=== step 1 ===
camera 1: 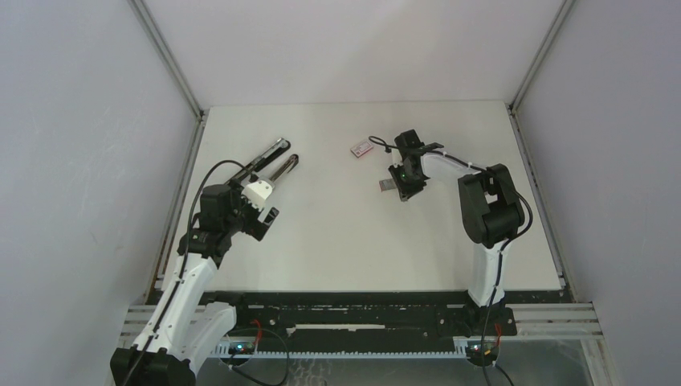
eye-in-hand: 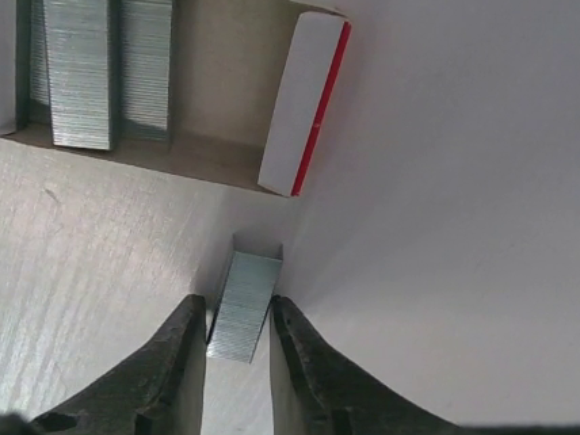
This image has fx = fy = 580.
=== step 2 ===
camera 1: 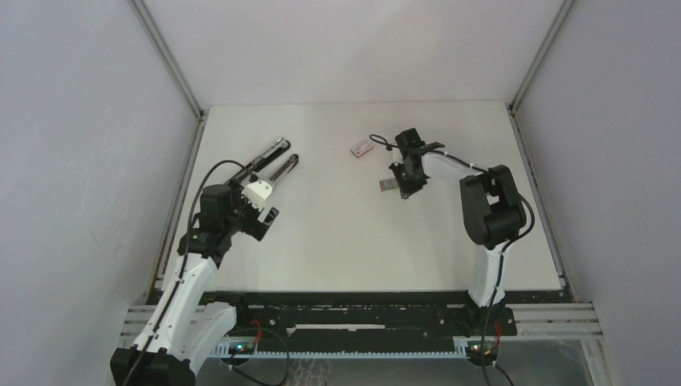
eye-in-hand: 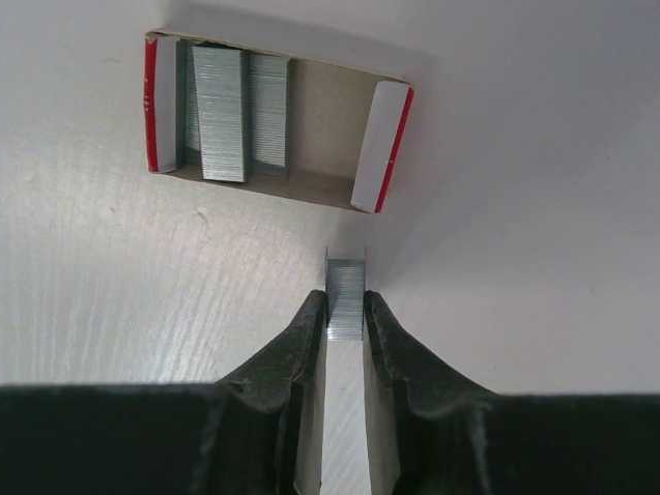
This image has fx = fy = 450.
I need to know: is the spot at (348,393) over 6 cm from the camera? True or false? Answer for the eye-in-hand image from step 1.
true
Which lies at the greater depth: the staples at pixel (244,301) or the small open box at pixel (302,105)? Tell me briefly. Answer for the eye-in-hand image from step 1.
The staples, I'd say.
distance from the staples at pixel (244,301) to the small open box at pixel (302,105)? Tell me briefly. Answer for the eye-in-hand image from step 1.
About 5.5 cm apart.
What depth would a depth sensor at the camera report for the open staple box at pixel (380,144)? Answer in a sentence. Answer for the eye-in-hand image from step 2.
The camera is 12.0 cm from the open staple box at pixel (380,144).
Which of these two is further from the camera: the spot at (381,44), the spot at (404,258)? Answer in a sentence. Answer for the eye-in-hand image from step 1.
My answer is the spot at (404,258).
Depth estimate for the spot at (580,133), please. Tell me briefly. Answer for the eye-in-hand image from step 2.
12.5 cm.
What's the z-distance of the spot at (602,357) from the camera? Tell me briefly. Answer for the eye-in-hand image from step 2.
Maybe 16.8 cm.
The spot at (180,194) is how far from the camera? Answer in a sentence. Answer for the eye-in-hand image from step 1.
I'd say 13.4 cm.
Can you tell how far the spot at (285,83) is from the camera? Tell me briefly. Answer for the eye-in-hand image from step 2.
11.7 cm or so.
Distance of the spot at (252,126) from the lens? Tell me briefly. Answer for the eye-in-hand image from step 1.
Roughly 12.5 cm from the viewpoint.
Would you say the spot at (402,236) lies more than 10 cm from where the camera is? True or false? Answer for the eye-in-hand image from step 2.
true
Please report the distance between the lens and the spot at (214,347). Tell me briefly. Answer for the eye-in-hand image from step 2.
Maybe 17.4 cm.
